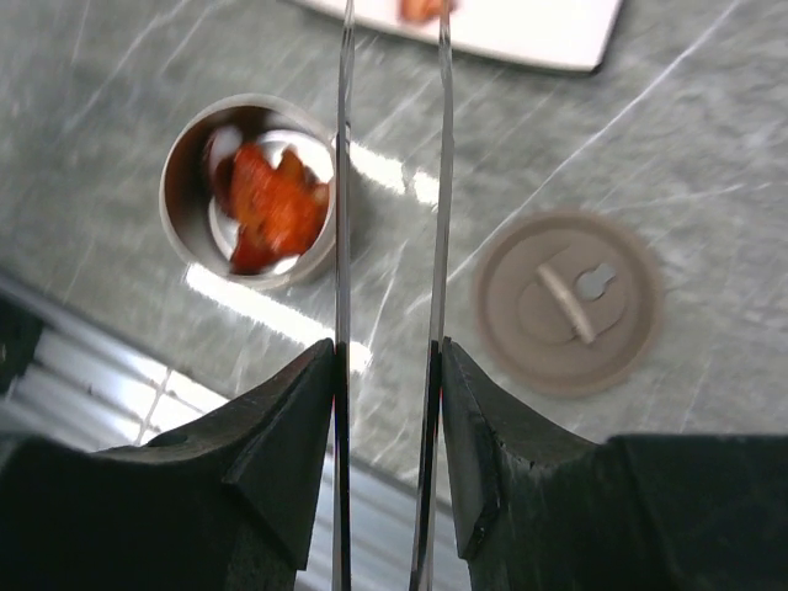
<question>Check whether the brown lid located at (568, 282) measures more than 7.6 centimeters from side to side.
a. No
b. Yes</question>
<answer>b.</answer>
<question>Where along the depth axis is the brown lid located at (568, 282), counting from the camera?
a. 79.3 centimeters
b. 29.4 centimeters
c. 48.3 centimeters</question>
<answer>b.</answer>
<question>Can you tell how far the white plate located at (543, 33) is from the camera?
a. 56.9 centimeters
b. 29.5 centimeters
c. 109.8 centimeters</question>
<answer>b.</answer>
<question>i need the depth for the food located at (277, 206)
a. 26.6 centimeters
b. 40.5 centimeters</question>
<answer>a.</answer>
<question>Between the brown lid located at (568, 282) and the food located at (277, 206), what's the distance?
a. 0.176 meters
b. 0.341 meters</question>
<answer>a.</answer>
